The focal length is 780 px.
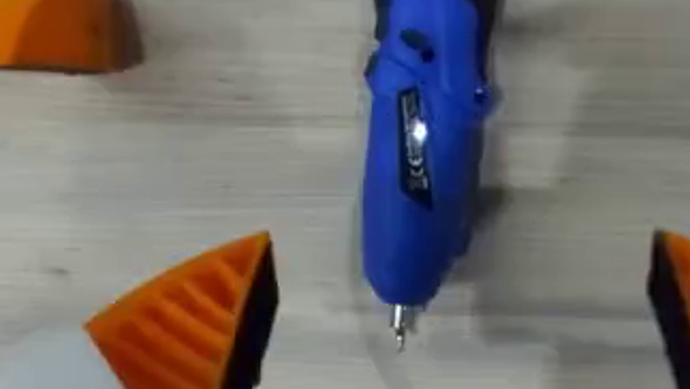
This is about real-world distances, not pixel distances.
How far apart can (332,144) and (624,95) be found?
140 mm

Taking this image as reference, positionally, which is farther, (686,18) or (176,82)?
(176,82)

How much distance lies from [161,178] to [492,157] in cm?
16.1

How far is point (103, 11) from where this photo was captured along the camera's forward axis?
0.371 meters

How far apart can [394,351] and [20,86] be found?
0.221 m

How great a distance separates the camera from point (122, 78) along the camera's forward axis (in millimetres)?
392

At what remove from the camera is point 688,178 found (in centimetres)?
35.0

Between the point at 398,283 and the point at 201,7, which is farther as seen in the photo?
the point at 201,7

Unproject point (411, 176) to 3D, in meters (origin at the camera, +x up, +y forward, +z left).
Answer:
(0.008, 0.330, -0.028)

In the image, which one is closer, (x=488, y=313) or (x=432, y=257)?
(x=432, y=257)

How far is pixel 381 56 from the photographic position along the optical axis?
1.099 feet

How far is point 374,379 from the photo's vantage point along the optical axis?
0.390m

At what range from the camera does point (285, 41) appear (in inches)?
14.81

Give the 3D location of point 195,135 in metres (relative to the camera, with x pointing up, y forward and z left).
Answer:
(0.028, 0.390, 0.070)

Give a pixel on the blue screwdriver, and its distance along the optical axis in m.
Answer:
[428, 78], 0.325 m

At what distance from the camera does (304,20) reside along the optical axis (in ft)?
1.224

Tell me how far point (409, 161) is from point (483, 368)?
4.70 inches

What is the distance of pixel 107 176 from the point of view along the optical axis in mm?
400
